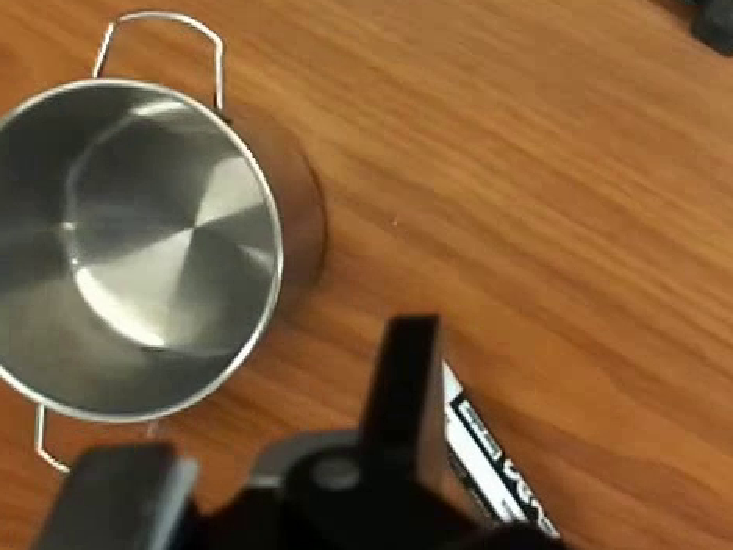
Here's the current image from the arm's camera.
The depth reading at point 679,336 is thirty-eight centimetres.
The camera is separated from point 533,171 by thirty-eight centimetres.
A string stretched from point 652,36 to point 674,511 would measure sixteen centimetres.
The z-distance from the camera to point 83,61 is forty-one centimetres.
